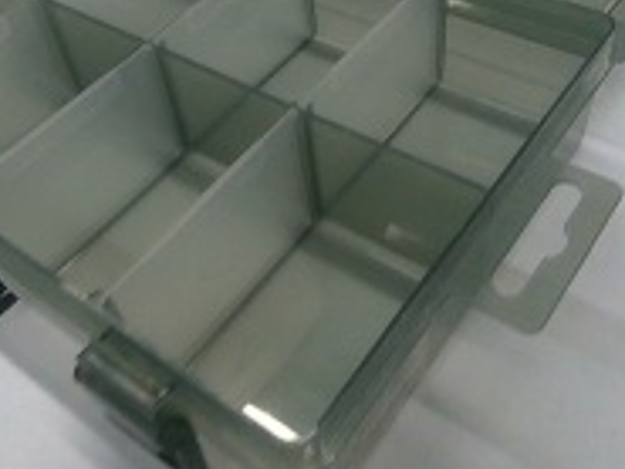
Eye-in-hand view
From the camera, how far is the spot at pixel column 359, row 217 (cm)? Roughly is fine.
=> 18
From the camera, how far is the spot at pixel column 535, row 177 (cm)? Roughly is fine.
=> 15
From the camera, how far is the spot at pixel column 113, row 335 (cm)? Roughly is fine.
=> 13
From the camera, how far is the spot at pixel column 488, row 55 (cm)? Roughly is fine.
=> 22
